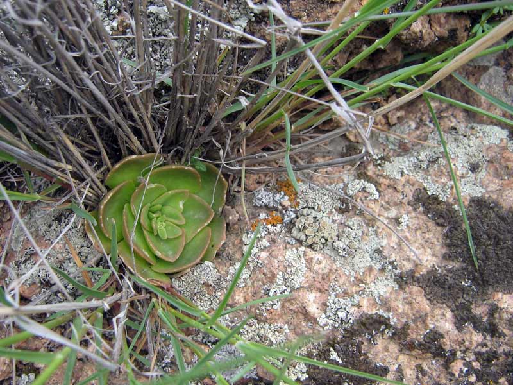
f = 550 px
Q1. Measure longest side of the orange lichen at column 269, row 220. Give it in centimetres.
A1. 1.8

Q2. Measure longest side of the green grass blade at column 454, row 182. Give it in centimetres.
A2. 10.0

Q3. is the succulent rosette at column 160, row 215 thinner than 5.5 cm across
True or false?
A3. false

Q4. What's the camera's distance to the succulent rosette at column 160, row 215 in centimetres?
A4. 32.3

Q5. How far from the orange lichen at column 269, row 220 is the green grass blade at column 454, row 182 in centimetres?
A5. 10.7

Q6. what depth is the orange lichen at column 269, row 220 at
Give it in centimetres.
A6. 32.8

